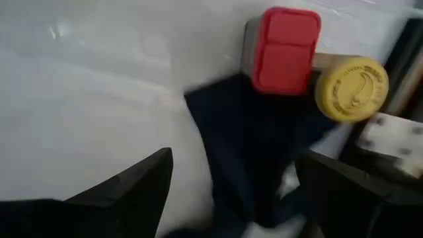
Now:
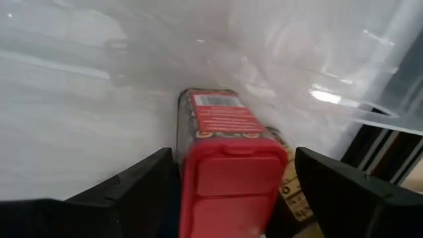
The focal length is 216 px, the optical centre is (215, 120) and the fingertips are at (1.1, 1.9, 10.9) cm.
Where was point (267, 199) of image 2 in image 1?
[308, 51]
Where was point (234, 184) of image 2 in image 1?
[289, 34]
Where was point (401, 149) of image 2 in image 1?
out of view
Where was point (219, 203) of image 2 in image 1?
[279, 48]
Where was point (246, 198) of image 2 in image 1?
[295, 46]
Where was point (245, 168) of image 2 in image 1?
[296, 22]
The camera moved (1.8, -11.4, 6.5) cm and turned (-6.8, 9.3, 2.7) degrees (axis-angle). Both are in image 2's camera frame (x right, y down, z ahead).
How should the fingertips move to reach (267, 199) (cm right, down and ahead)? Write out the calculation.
In image 1: (308, 51)
Lens distortion: small
With the camera's turn undone = (308, 51) rotated by (6.8, -9.3, -2.7) degrees = (268, 23)
Parallax in y = 23 - 199 = -176 px
Pixels from centre = 23 - 120 = -97 px
Depth = (focal length * move down - pixels from centre * move ahead) / parallax = (216 * (-11.4) - (-97) * 6.5) / (-176) = (-2462.4 - (-630.5)) / (-176) = -1831.9 / (-176) = 10.4 cm
Right of the camera = (x - centre x) * depth / focal length = (267 - 215) * 10.4 / 216 = 2.5 cm
Down from the camera = (y - centre y) * depth / focal length = (199 - 120) * 10.4 / 216 = 3.8 cm
From the fingertips = (right, down, depth) - fingertips = (2.5, 3.8, 10.4) - (1.1, 1.9, 10.9) = (1.4, 1.9, -0.5) cm
If I closed now, would that point be between the fingertips? maybe
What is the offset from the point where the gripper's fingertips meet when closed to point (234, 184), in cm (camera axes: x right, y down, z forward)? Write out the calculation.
In image 1: (289, 34)
Lens distortion: small
With the camera's turn undone = (289, 34) rotated by (6.8, -9.3, -2.7) degrees = (250, 4)
Parallax in y = 4 - 184 = -180 px
Pixels from centre = 4 - 120 = -116 px
Depth = (focal length * move down - pixels from centre * move ahead) / parallax = (216 * (-11.4) - (-116) * 6.5) / (-180) = (-2462.4 - (-754)) / (-180) = -1708.4 / (-180) = 9.5 cm
Right of the camera = (x - centre x) * depth / focal length = (234 - 215) * 9.5 / 216 = 0.8 cm
Down from the camera = (y - centre y) * depth / focal length = (184 - 120) * 9.5 / 216 = 2.8 cm
From the fingertips = (right, down, depth) - fingertips = (0.8, 2.8, 9.5) - (1.1, 1.9, 10.9) = (-0.3, 0.9, -1.4) cm
If I closed now, would that point be between the fingertips? yes
